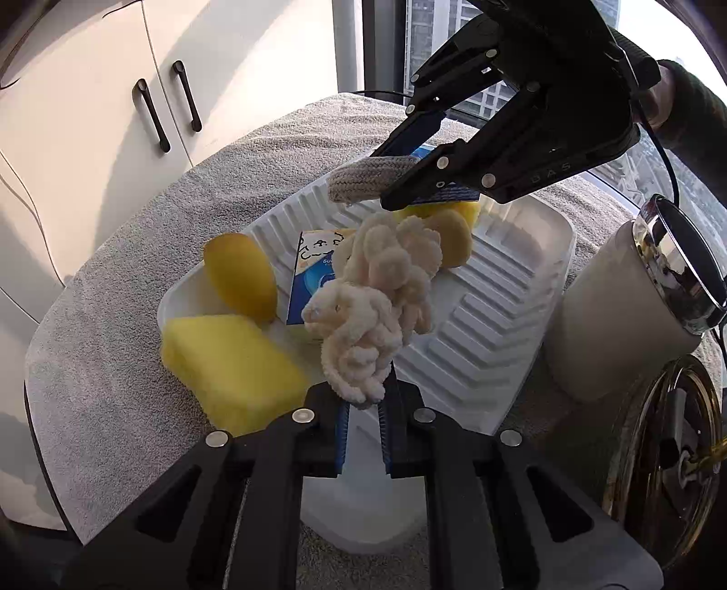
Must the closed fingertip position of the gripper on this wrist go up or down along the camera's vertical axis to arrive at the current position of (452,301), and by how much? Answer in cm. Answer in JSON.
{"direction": "up", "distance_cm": 2.7}

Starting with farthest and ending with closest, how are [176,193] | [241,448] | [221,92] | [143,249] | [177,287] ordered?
[221,92], [176,193], [143,249], [177,287], [241,448]

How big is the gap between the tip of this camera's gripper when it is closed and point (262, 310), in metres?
0.072

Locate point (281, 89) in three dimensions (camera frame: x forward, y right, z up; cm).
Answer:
(41.8, -15.4, 38.4)

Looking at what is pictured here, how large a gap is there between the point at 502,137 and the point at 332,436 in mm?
133

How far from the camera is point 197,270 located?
16.5 cm

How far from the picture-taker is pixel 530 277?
0.625 ft

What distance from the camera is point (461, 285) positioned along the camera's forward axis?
18.8cm

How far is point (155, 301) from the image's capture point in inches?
7.42

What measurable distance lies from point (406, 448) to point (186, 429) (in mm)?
145

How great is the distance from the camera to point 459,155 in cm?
11.5

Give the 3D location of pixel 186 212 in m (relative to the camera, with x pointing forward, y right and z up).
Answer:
(0.250, -0.188, 0.084)

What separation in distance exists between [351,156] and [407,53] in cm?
50.9

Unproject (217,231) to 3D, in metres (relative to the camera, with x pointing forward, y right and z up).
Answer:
(0.229, -0.132, 0.053)

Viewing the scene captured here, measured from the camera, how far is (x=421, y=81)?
13.9cm

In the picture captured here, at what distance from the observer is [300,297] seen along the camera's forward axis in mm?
155

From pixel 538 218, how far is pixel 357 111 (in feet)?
1.029

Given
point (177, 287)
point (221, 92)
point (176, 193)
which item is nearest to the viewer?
point (177, 287)

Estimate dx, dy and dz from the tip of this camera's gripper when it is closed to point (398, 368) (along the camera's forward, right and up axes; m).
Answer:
(0.027, 0.022, -0.011)

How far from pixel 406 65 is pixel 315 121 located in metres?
0.418

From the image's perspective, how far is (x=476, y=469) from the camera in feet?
0.208

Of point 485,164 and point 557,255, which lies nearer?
point 485,164

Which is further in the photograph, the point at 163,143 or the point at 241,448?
the point at 163,143

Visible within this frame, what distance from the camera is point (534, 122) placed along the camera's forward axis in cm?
8.7

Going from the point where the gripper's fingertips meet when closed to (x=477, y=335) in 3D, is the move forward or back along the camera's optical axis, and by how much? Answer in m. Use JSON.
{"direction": "forward", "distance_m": 0.037}

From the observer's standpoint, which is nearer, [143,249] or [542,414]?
[542,414]

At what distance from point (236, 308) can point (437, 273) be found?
0.136 meters
